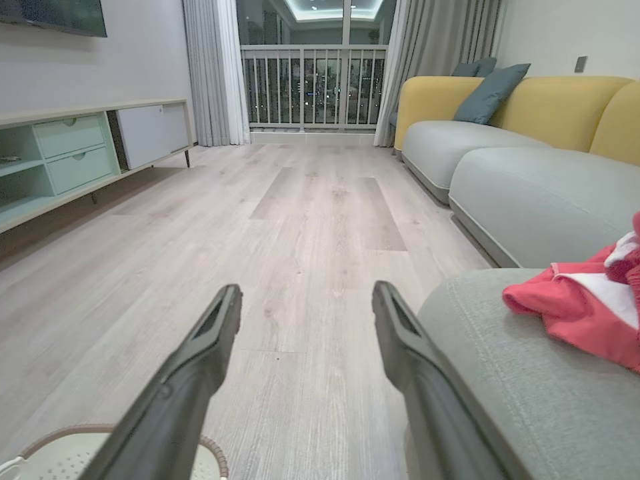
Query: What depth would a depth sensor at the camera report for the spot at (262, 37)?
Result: The depth is 13.2 ft.
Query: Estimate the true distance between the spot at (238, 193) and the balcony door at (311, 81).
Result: Somewhere around 8.5 ft.
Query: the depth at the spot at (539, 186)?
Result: Estimated at 3.4 ft.
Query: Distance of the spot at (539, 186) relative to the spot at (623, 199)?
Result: About 0.8 ft.
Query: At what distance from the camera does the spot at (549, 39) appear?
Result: About 8.7 ft from the camera.
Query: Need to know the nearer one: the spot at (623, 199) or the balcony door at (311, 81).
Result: Closer: the spot at (623, 199)
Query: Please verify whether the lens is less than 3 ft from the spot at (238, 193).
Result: nope
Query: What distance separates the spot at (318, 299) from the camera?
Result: The spot at (318, 299) sits about 3.5 ft away.
